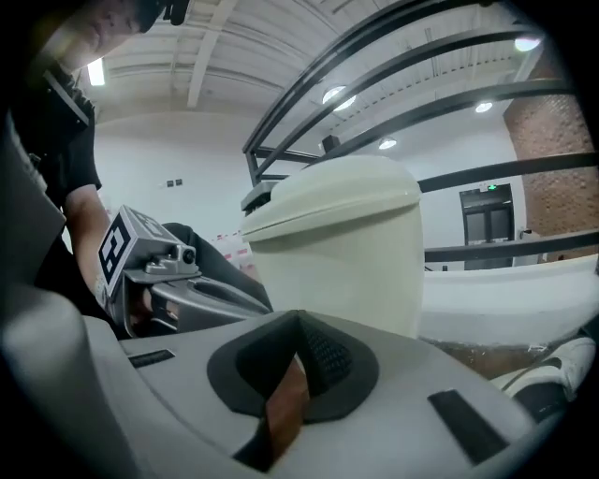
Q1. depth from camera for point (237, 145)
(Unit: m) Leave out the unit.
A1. 2.34

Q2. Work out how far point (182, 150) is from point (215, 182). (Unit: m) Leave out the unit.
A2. 0.86

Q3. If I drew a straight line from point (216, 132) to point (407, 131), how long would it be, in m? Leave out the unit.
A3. 5.67

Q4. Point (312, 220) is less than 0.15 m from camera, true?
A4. yes

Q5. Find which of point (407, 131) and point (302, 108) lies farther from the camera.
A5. point (407, 131)

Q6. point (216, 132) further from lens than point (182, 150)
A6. yes

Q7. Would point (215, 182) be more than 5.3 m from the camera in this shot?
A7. no

